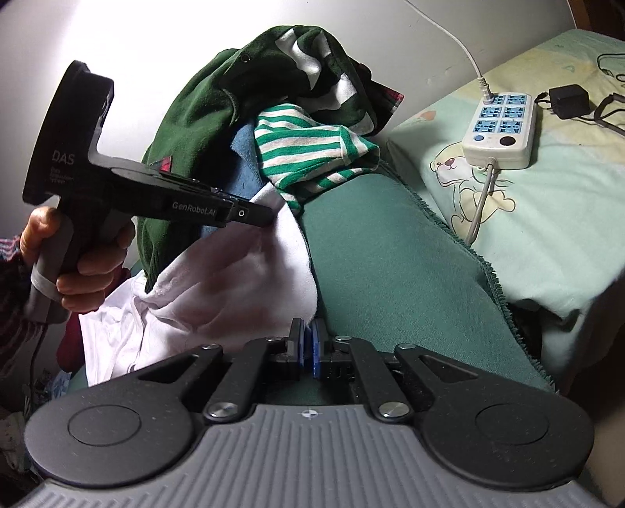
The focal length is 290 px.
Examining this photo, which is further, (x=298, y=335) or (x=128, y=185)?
(x=128, y=185)

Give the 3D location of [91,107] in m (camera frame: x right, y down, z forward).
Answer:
(-0.115, -0.076, 0.105)

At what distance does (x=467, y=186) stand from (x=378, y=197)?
0.203 m

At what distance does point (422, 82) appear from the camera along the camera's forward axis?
48.1 centimetres

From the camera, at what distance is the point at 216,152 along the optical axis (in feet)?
0.879

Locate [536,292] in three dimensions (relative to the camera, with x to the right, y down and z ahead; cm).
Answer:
(21.1, 3.7, 20.9)

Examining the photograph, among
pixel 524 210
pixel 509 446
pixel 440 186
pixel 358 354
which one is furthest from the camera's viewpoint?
pixel 440 186

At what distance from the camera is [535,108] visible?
1.026ft

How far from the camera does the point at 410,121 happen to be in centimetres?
51.4

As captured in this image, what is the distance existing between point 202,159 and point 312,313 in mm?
190

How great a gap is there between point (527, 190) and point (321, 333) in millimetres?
323

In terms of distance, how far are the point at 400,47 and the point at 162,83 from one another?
17.67 inches

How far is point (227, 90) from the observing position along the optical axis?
0.265m

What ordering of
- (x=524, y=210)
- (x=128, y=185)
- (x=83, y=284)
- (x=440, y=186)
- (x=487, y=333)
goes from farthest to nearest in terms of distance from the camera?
(x=440, y=186) > (x=524, y=210) > (x=83, y=284) > (x=128, y=185) > (x=487, y=333)

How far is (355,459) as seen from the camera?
1.65 inches

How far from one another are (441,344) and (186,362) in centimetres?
10.3

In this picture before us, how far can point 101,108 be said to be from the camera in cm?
11.0

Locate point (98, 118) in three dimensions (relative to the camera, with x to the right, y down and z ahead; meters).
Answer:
(-0.112, -0.072, 0.111)

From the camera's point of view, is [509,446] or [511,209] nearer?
[509,446]

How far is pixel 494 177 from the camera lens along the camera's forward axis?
1.016ft

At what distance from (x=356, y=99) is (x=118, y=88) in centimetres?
44.4

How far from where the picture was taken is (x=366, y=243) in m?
0.182

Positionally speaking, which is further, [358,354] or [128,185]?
[128,185]
